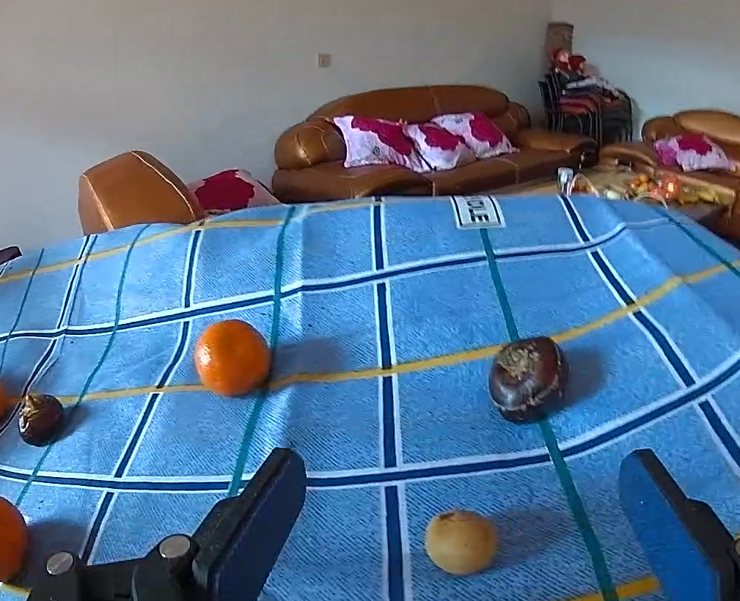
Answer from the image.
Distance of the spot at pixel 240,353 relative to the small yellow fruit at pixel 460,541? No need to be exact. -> ~0.16 m
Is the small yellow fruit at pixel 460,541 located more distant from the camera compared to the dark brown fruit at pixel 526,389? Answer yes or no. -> No
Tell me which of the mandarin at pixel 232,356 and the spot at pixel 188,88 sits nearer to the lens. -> The mandarin at pixel 232,356
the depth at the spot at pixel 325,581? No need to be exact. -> ~0.15 m
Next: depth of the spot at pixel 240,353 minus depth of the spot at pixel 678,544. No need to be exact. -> ~0.19 m
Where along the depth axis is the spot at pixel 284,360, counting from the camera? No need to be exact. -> ~0.28 m
